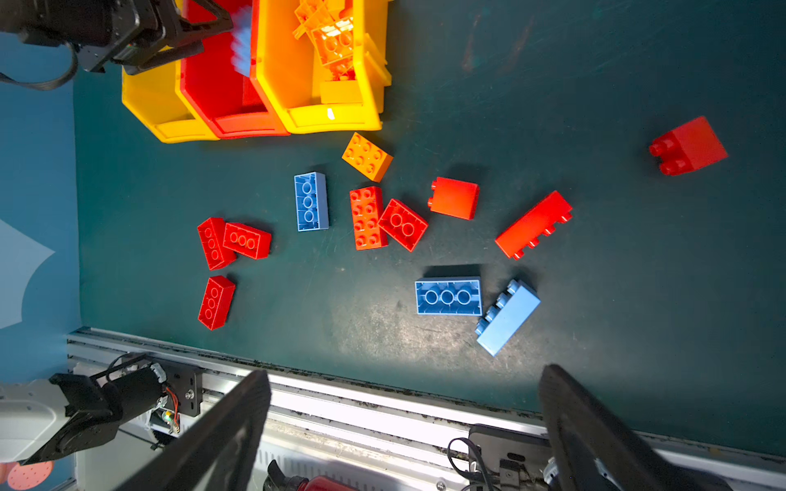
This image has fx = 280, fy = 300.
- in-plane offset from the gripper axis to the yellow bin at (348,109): Left by 4.4cm, up by 6.1cm
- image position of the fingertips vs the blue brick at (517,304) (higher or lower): Lower
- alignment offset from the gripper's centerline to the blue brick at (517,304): Right by 10.9cm, down by 7.5cm
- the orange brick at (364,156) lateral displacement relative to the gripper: Left by 2.9cm
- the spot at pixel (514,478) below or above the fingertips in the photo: Below
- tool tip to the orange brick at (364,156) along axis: 24.6cm
